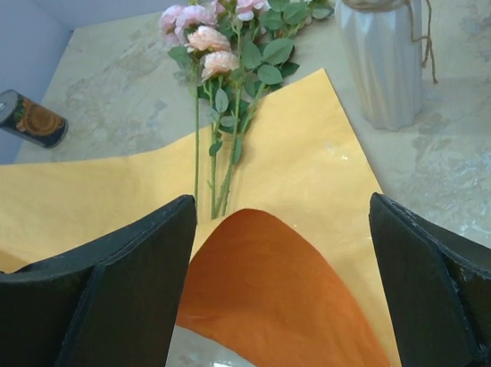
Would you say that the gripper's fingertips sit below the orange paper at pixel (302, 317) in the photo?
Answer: No.
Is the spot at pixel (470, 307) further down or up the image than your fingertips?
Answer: In the image, the spot at pixel (470, 307) appears further down.
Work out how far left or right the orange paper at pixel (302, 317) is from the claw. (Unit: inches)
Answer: I'd say 0.8 inches to the right.
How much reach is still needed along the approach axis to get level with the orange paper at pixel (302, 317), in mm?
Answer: It's 31 millimetres.
